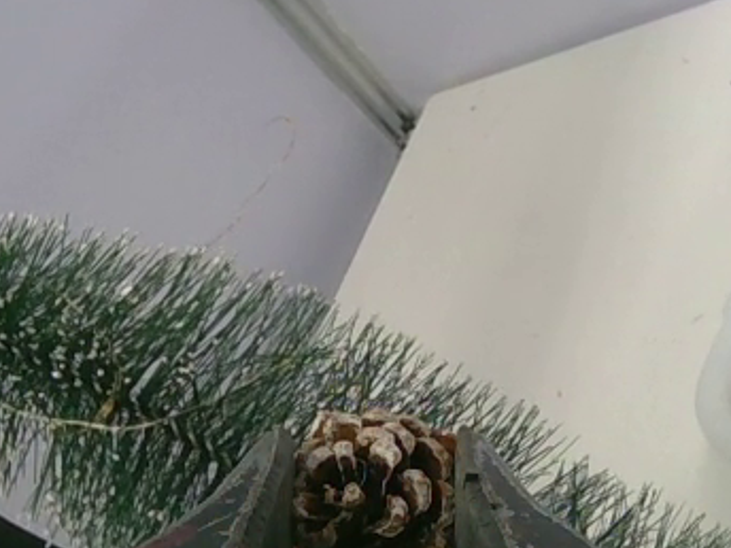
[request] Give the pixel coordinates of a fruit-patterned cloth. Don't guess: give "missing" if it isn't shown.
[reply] missing
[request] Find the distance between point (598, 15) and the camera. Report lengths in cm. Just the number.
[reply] 74.9
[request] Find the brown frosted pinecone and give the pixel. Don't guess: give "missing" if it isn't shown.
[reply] (372, 508)
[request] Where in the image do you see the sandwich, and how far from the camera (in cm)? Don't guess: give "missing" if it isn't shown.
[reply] missing
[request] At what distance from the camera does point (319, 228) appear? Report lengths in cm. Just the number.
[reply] 87.9
